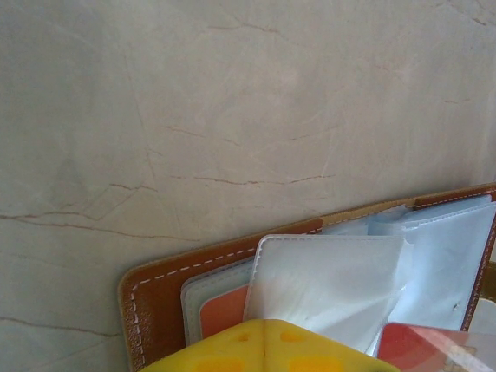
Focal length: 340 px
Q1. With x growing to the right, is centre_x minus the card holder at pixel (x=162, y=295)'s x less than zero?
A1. no

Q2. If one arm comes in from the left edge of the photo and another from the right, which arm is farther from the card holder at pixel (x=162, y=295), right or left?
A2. right

